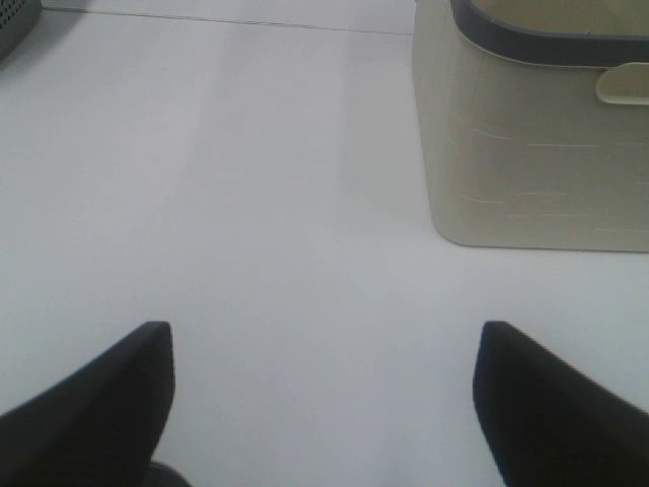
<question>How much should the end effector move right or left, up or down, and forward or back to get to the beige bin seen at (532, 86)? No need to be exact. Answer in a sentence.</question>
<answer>Head 13 centimetres to the right, 4 centimetres up and 21 centimetres forward.</answer>
